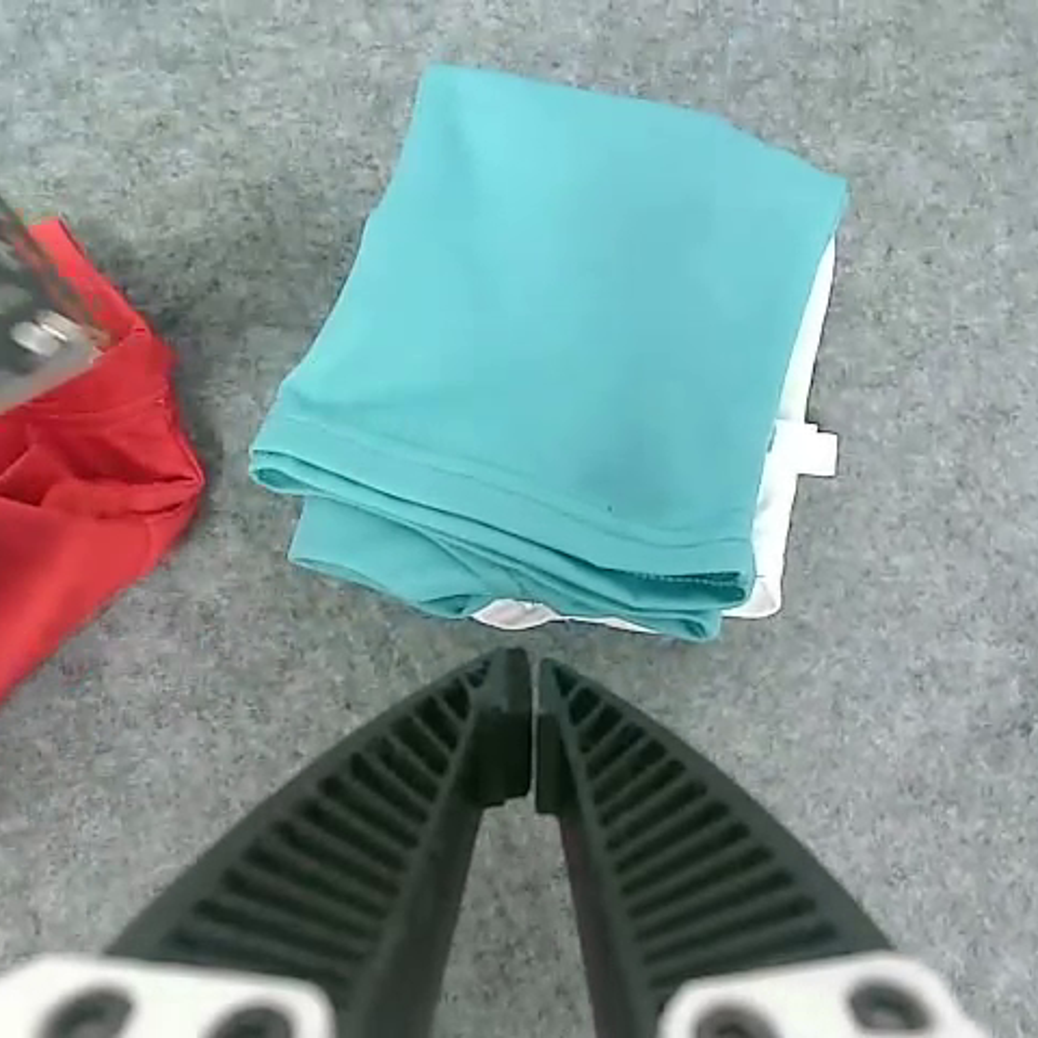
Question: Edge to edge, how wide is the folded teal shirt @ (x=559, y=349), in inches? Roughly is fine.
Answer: The folded teal shirt @ (x=559, y=349): about 6 inches.

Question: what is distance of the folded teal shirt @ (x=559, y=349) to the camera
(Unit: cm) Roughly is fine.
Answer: Somewhere near 29 centimeters.

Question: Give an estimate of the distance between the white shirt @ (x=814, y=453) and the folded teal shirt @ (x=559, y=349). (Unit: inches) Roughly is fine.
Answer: Best guess: 3 inches.

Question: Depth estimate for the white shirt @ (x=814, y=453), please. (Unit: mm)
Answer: Its depth is about 308 millimeters.

